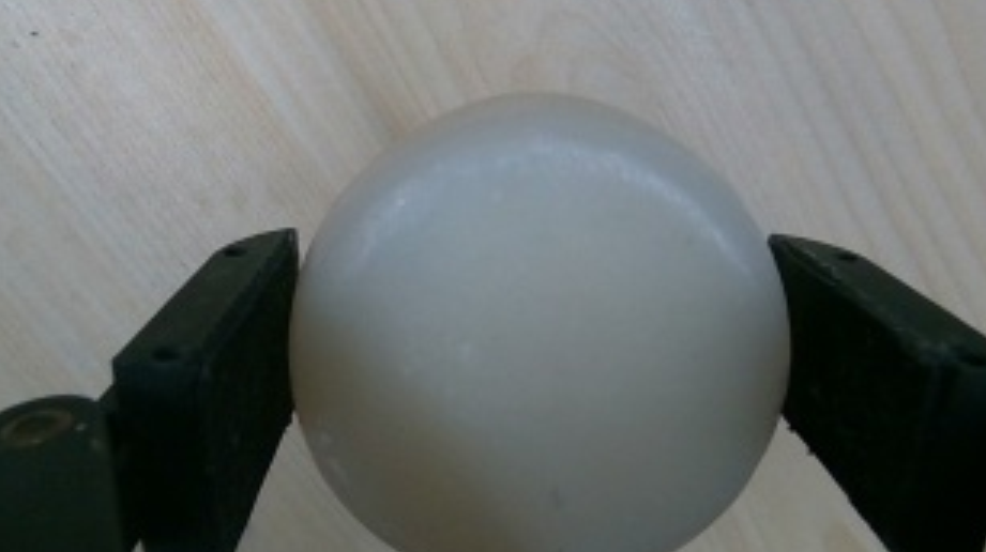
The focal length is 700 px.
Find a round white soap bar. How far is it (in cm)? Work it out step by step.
Position in the image: (541, 335)
Endpoints: (293, 341), (788, 341)
Apparent size = 788 - 293 = 495 px
Physical size: about 5.8 cm
Depth = focal length * physical size / apparent size = 700 * 5.8 / 495 = 8.2 cm
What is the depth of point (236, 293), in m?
0.078
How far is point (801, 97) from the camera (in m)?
0.179
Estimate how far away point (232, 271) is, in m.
0.084
